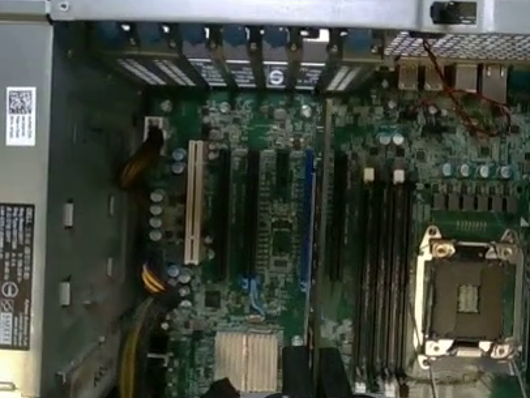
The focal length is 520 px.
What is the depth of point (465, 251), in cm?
36.7
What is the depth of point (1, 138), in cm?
22.2
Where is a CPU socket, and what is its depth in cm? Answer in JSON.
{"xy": [467, 281], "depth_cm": 36.7}
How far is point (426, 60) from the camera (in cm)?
33.7
